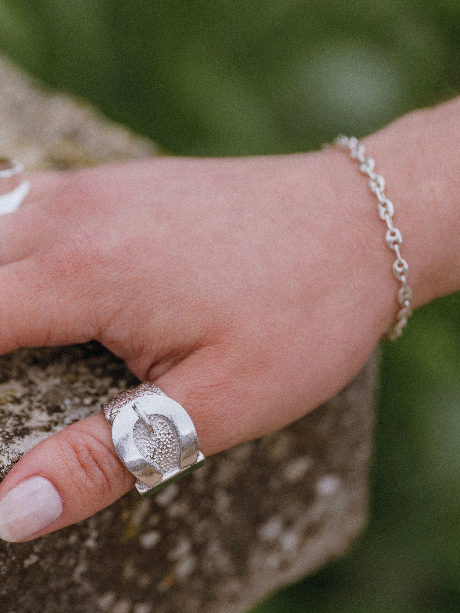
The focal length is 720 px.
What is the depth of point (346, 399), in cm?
26.6
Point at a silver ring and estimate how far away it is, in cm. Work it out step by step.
Pixel: (153, 437)
Endpoints: (126, 390), (176, 480)
Apparent size = √((176 − 126)² + (480 − 390)²) = 103 px
True size ≈ 2.6 cm
Distance = focal length × true size ÷ apparent size = 720 × 2.6 ÷ 103 = 18.2 cm
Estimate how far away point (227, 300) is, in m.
0.198
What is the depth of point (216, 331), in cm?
19.6
